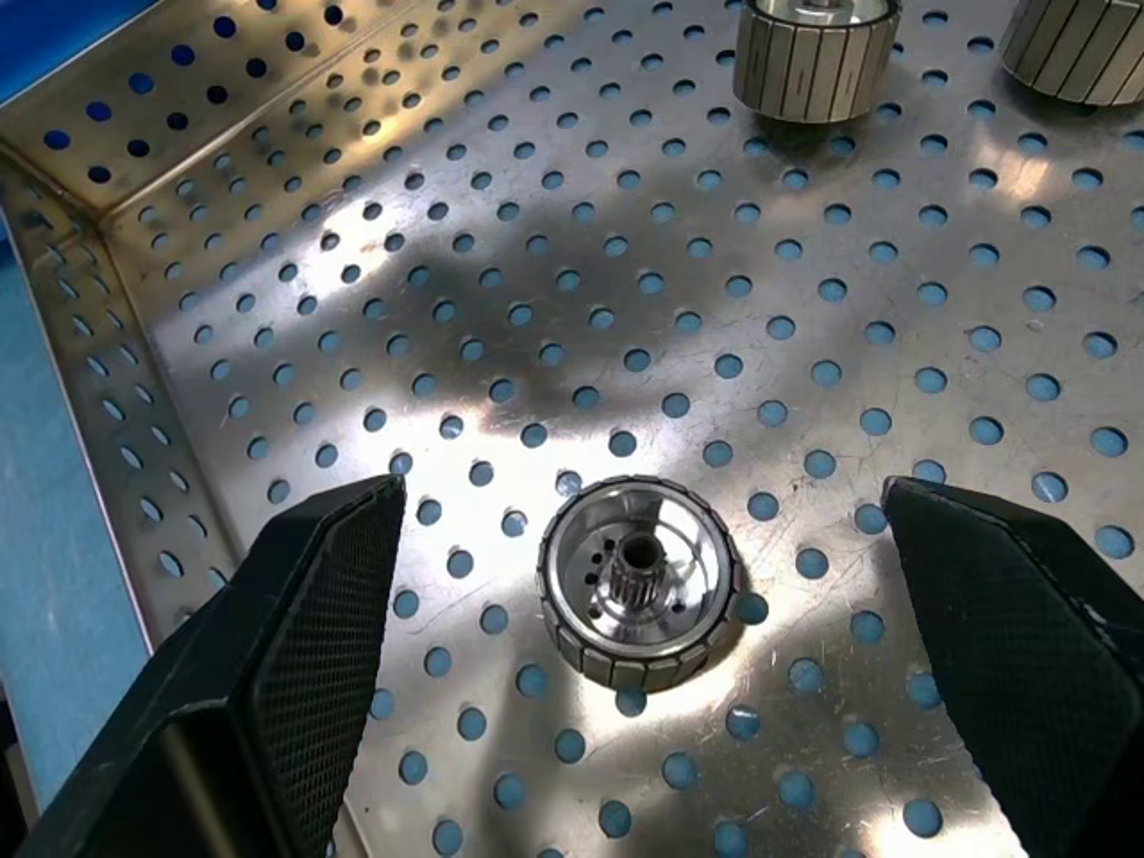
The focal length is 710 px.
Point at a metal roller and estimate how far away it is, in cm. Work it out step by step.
Pixel: (812, 58)
Edges: (737, 61), (885, 61)
Size in the image = 885 − 737 = 148 px
Actual size ≈ 3.2 cm
Distance = focal length × actual size / size in the image = 710 × 3.2 / 148 = 15.4 cm
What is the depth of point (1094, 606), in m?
0.064
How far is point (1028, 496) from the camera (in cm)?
12.8
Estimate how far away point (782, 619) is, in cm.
12.9
